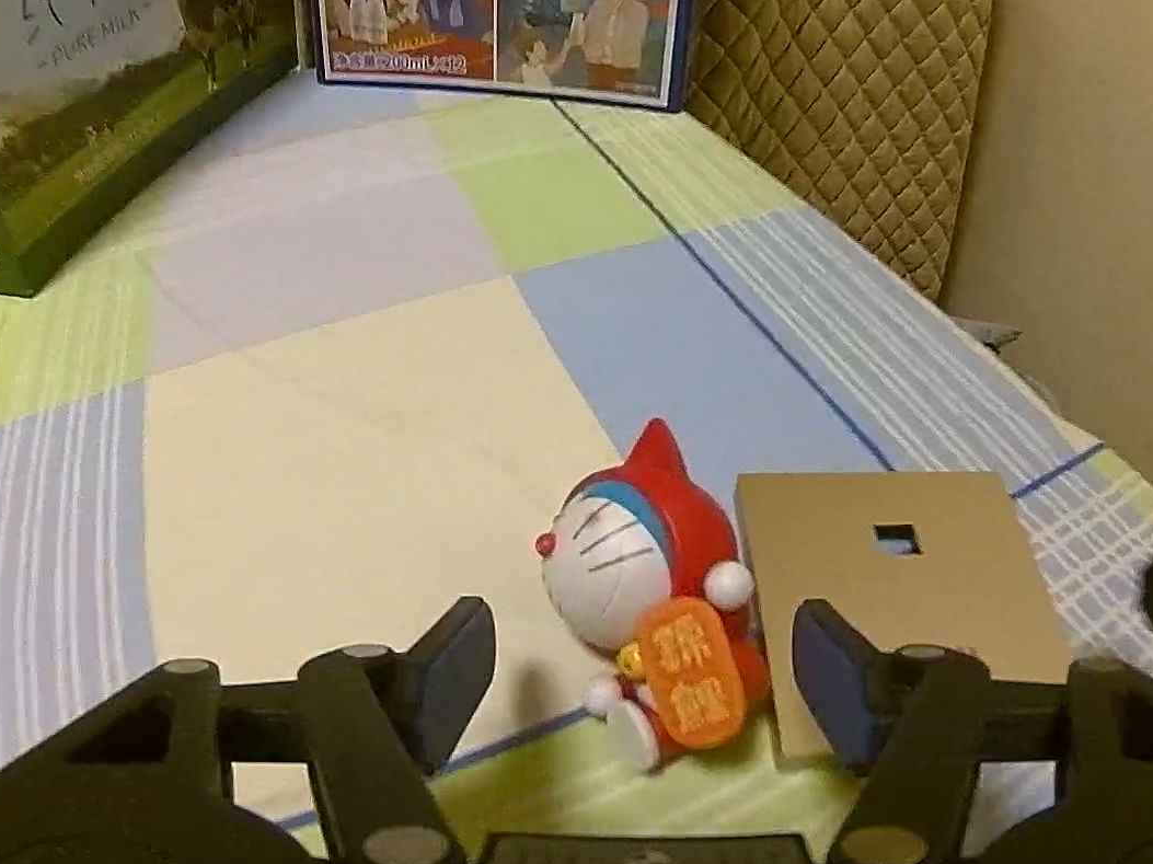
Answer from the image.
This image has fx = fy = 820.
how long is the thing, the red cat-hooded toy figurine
~2.6 in
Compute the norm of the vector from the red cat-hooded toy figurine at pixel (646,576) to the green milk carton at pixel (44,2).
~13.3 in
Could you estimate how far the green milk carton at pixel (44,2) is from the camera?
~9.5 in
